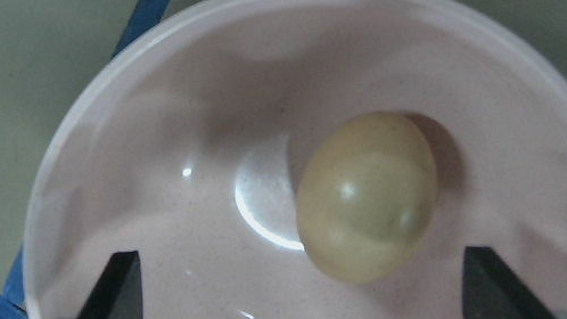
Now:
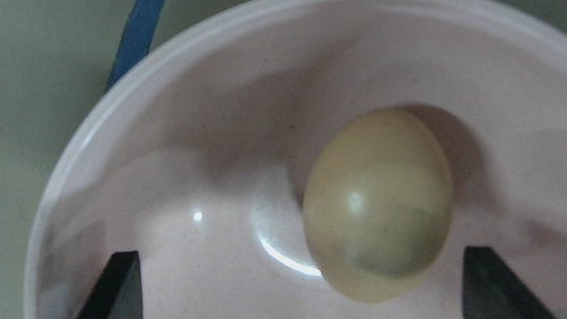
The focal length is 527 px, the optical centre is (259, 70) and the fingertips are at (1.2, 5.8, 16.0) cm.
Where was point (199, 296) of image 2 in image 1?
[175, 255]
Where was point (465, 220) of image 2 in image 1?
[442, 220]
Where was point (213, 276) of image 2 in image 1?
[190, 237]
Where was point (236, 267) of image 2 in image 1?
[213, 231]
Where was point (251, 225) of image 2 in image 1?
[232, 195]
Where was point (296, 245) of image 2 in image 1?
[272, 220]
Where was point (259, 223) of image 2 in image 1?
[239, 195]
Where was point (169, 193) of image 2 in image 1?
[164, 151]
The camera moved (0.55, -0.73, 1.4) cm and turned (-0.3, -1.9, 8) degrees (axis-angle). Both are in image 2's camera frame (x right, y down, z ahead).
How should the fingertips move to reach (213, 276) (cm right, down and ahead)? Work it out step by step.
Same point in image 1: (190, 237)
Lens distortion: small
Without the rotation = (190, 237) rotated by (0.3, 1.9, -8) degrees = (231, 240)
Parallax in y = 240 - 276 = -36 px
Pixels from centre = 240 - 70 = 170 px
Depth = (focal length * move down - pixels from centre * move ahead) / parallax = (527 * (-0.73) - 170 * 1.4) / (-36) = (-384.71 - 238) / (-36) = -622.71 / (-36) = 17.3 cm
Right of the camera = (x - centre x) * depth / focal length = (213 - 259) * 17.3 / 527 = -1.5 cm
Down from the camera = (y - centre y) * depth / focal length = (276 - 70) * 17.3 / 527 = 6.8 cm
From the fingertips = (right, down, depth) - fingertips = (-1.5, 6.8, 17.3) - (1.2, 5.8, 16.0) = (-2.7, 1.0, 1.3) cm
Would the fingertips close on that exact spot? maybe
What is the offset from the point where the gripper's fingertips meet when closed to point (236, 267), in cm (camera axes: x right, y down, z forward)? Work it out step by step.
Same point in image 1: (213, 231)
Lens distortion: small
Without the rotation = (213, 231) rotated by (0.3, 1.9, -8) degrees = (253, 231)
Parallax in y = 231 - 267 = -36 px
Pixels from centre = 231 - 70 = 161 px
Depth = (focal length * move down - pixels from centre * move ahead) / parallax = (527 * (-0.73) - 161 * 1.4) / (-36) = (-384.71 - 225.4) / (-36) = -610.11 / (-36) = 16.9 cm
Right of the camera = (x - centre x) * depth / focal length = (236 - 259) * 16.9 / 527 = -0.7 cm
Down from the camera = (y - centre y) * depth / focal length = (267 - 70) * 16.9 / 527 = 6.3 cm
From the fingertips = (right, down, depth) - fingertips = (-0.7, 6.3, 16.9) - (1.2, 5.8, 16.0) = (-1.9, 0.5, 0.9) cm
Would the fingertips close on that exact spot? maybe
